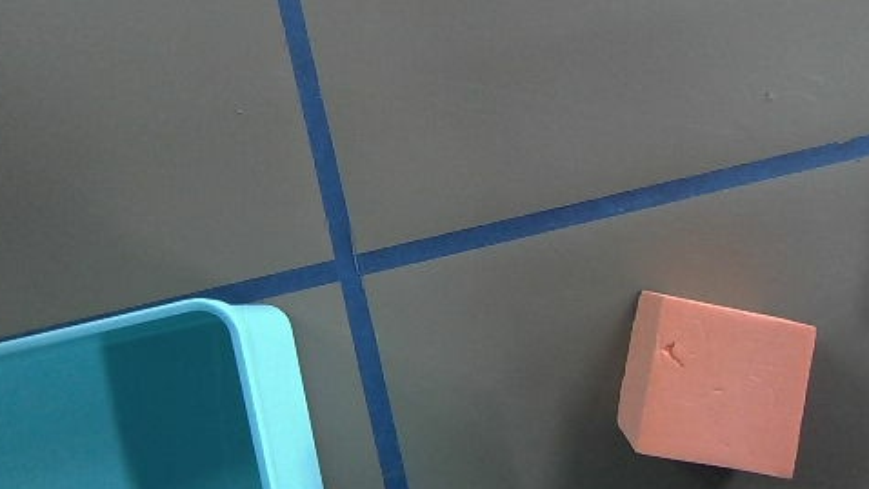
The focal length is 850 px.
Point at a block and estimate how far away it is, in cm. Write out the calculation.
Position in the image: (719, 373)
Edges: (702, 462), (728, 307)
Span in pixels = sqrt((728 - 702)**2 + (462 - 307)**2) = 157 px
Real span ~ 5.9 cm
Distance from the camera = focal length * real span / span in pixels = 850 * 5.9 / 157 = 31.9 cm
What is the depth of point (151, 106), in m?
0.374
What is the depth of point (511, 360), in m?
0.379
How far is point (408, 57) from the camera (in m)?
0.385
